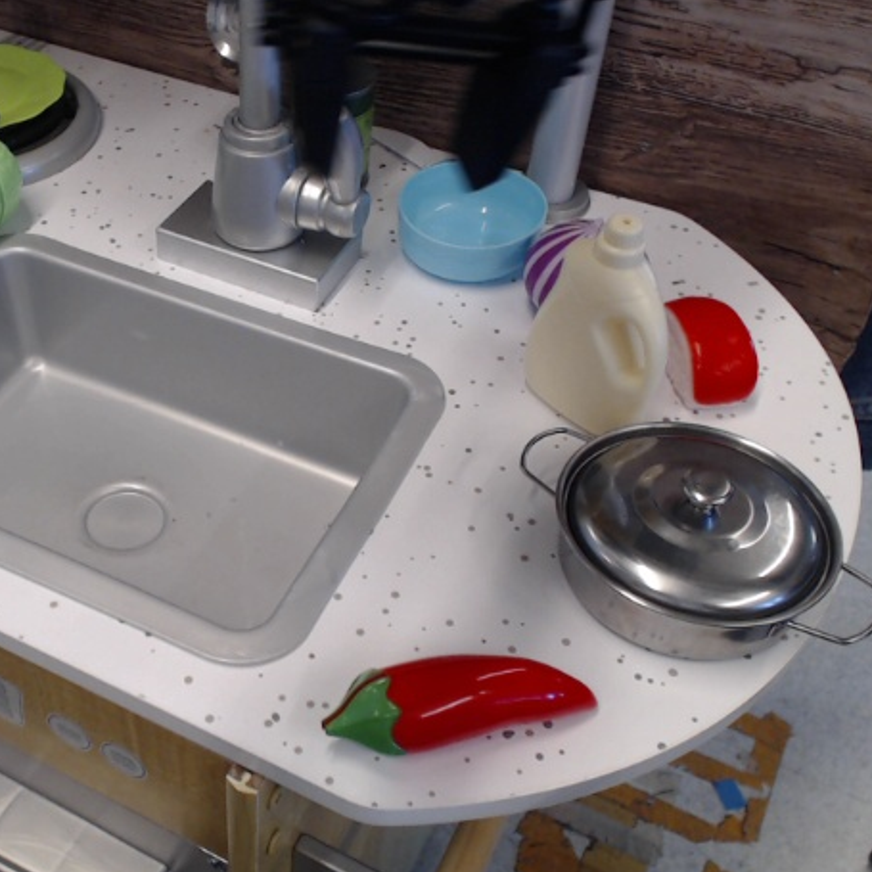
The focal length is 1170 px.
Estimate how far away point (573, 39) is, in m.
0.349
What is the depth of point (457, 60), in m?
0.349
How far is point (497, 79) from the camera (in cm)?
35.8
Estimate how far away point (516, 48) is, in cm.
34.4
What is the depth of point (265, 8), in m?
0.334
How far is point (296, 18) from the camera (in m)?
0.332
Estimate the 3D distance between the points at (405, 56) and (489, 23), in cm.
2.8
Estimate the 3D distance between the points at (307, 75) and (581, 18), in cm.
8.4
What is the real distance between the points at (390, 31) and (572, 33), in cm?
5.6
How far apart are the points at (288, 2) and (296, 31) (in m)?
0.013
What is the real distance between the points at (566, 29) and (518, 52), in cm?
1.9
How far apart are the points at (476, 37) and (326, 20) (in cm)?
4.7
